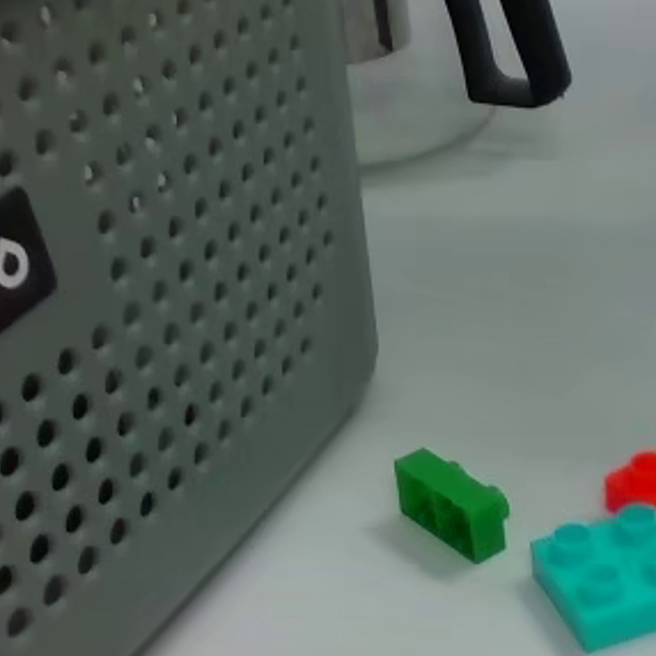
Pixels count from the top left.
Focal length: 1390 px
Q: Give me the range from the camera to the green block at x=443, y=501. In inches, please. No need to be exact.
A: about 13 inches
